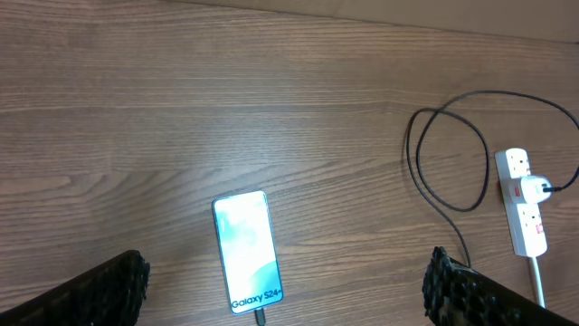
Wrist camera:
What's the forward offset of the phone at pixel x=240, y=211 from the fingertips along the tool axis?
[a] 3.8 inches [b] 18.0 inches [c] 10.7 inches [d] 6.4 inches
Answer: [c]
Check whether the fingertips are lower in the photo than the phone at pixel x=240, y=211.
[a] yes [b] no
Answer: [a]
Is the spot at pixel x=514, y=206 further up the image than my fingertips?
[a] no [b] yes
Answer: [b]
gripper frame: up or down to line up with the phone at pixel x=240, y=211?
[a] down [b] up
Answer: [a]
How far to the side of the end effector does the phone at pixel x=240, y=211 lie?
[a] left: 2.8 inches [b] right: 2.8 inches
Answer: [a]
